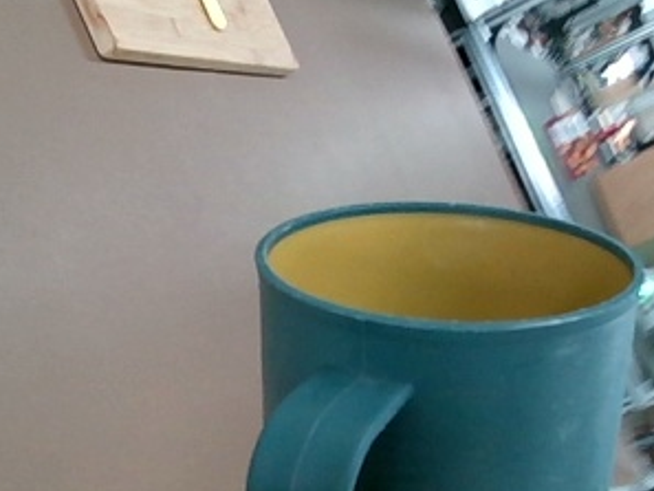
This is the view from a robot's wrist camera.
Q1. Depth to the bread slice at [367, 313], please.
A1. The camera can't see the bread slice from here.

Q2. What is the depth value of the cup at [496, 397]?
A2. Seen from the camera, the cup at [496, 397] lies at a depth of 5.7 inches.

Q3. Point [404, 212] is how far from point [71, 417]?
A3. The segment joining point [71, 417] and point [404, 212] has a length of 11.6 inches.

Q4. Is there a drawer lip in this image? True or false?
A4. false

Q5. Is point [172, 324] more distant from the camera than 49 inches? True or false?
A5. false

